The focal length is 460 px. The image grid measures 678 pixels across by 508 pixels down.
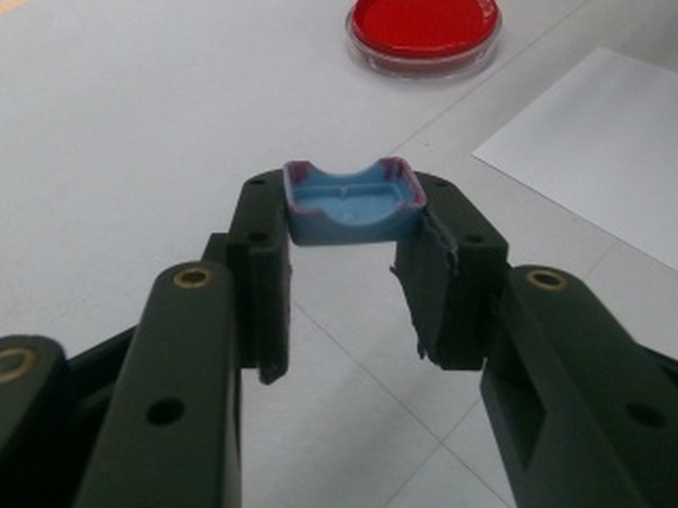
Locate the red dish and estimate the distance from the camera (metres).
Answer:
[422,26], 0.240 metres

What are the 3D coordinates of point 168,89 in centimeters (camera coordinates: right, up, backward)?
(-9.2, 8.8, -24.2)

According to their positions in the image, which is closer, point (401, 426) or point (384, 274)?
point (401, 426)

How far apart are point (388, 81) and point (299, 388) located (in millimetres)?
162

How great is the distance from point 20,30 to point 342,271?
28.7 cm

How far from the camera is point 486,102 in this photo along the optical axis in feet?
0.73

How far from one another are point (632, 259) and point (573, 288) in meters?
0.11

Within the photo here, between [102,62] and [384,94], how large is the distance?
0.551 feet

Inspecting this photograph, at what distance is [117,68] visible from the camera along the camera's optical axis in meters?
0.26

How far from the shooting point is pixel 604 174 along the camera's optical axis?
19.1 cm

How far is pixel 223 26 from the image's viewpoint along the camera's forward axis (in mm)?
276

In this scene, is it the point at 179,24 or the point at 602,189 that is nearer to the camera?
the point at 602,189

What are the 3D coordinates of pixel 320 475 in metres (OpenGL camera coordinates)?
(-0.005, -0.064, -0.132)

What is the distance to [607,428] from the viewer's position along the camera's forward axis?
0.164ft

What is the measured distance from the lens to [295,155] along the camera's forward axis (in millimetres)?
208

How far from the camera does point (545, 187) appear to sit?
189 mm

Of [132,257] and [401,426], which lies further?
[132,257]

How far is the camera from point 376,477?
13.1cm
